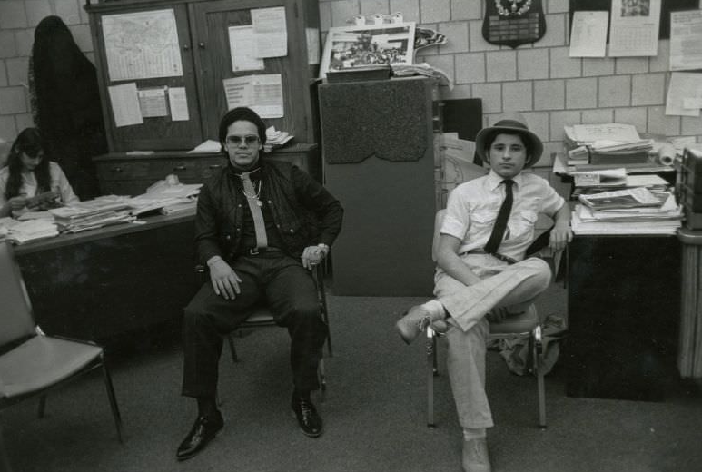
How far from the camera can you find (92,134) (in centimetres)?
460

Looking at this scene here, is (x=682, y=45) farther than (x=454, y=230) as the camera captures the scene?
Yes

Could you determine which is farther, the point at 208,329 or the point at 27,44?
the point at 27,44

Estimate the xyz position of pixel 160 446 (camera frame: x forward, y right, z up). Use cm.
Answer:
(219, -62, -68)

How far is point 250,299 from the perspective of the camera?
2.61 meters

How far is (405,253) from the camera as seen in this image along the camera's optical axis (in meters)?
3.93

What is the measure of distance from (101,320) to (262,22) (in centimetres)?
206

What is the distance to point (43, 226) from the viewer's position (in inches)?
111

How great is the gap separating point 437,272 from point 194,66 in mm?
2367

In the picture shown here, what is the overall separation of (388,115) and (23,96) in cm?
272

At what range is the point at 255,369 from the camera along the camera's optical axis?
3095 millimetres

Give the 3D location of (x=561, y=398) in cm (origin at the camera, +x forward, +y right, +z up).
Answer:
(266, 83, -64)

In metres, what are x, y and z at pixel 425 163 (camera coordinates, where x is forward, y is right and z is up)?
(3.78, 0.42, 0.40)

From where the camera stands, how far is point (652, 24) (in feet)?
12.7

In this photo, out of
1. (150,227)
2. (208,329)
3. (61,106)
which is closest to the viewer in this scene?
(208,329)

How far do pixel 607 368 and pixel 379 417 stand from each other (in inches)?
34.8

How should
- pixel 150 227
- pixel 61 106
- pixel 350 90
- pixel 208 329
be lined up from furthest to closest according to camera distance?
1. pixel 61 106
2. pixel 350 90
3. pixel 150 227
4. pixel 208 329

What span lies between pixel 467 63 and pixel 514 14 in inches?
15.3

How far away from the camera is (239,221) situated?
2725 millimetres

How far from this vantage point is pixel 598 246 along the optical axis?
2.48 m

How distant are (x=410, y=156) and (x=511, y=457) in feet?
6.34

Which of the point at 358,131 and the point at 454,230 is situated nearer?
the point at 454,230

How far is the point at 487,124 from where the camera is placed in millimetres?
4255
